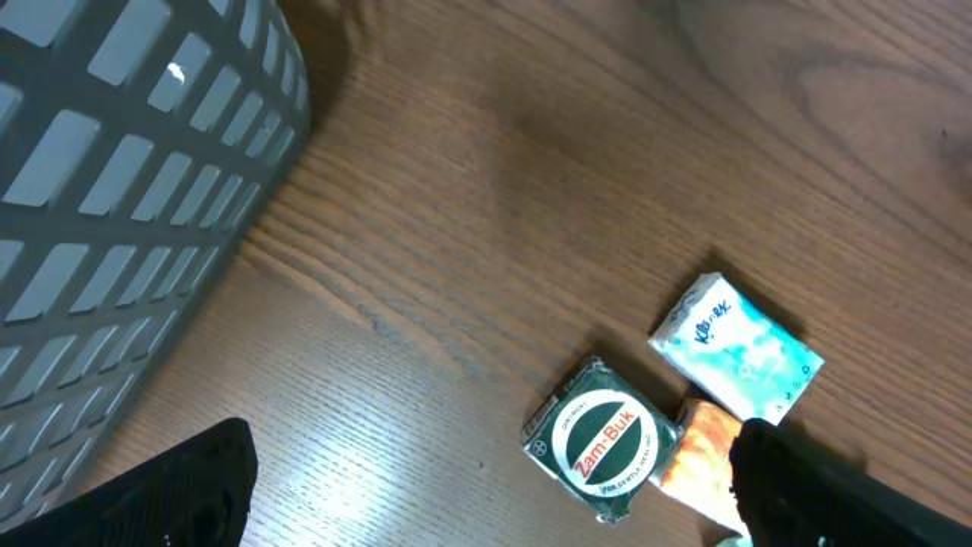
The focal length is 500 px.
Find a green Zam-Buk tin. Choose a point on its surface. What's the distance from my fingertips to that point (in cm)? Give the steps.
Where the fingertips would meet: pixel (484, 449), depth: about 9.5 cm
Green Zam-Buk tin: pixel (599, 438), depth: about 26.0 cm
Ahead = object depth - fingertip depth = 26.0 - 9.5 = 16.5 cm
Right of the fingertips: about 5.9 cm
Down from the fingertips: about 5.3 cm
Distance = sqrt(ahead^2 + right^2 + down^2) = sqrt(16.5^2 + 5.9^2 + 5.3^2) = 18.3 cm
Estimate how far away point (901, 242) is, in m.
0.293
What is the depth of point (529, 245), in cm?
28.8
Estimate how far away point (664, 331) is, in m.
0.272
